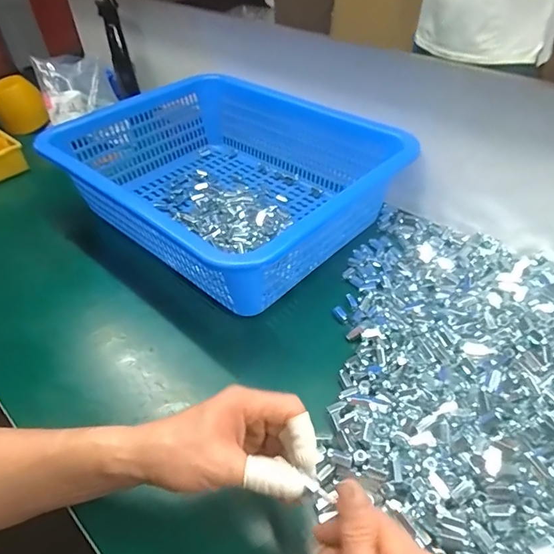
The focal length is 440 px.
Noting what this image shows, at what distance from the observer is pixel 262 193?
0.725 m

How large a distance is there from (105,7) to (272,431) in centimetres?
86.6

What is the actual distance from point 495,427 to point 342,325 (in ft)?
0.649

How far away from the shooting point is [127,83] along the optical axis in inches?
37.30

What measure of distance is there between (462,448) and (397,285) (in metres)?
0.221

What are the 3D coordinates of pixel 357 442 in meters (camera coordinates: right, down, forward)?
(0.072, 0.149, 0.402)

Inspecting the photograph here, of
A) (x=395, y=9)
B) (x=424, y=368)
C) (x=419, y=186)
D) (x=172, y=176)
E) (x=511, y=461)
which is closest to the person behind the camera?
(x=511, y=461)

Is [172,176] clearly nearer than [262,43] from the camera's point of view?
Yes

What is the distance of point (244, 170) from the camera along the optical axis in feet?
2.613

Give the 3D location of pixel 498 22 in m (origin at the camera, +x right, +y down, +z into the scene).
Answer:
(0.534, -0.615, 1.056)

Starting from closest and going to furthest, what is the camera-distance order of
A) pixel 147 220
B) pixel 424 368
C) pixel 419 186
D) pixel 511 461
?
pixel 511 461
pixel 424 368
pixel 147 220
pixel 419 186

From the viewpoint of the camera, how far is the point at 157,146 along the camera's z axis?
78.5 cm

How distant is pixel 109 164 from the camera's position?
75.0cm

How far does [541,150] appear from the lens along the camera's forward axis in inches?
21.82

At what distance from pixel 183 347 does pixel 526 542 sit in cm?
36.1

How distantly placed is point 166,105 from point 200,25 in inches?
9.20

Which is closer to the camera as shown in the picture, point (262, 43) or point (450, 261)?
point (450, 261)

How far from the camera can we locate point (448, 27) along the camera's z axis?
118.9 cm

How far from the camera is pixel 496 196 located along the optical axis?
0.600 metres

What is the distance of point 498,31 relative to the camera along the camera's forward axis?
1.057m

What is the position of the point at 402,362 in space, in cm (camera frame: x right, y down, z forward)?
(12.9, 8.8, 45.7)

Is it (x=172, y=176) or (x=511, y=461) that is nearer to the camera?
(x=511, y=461)

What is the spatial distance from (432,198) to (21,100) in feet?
2.754
